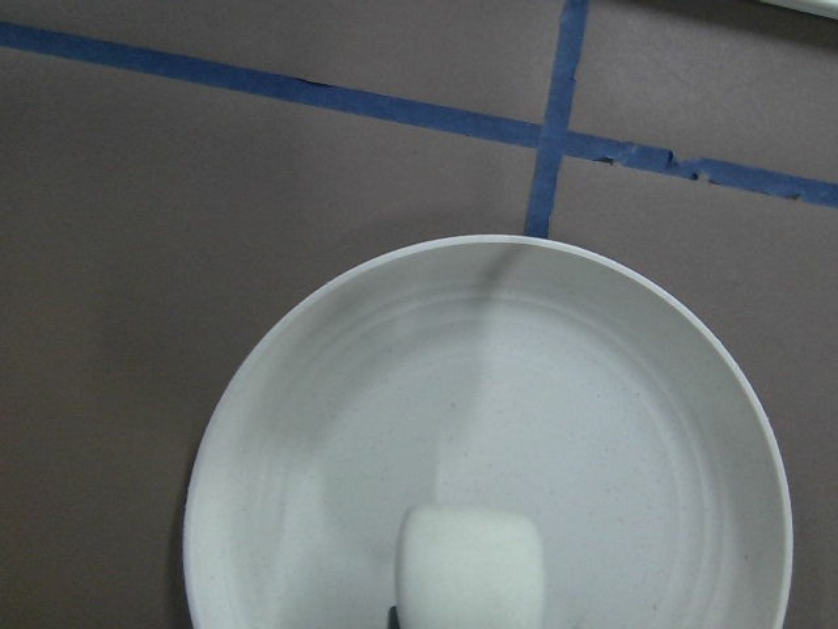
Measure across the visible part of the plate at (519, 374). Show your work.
Real span ≈ 19.1 cm
Edges: (206, 432), (770, 432)
Span in pixels = 770 − 206 = 564 px
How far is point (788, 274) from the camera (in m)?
0.239
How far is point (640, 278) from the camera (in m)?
0.211
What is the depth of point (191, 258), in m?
0.234
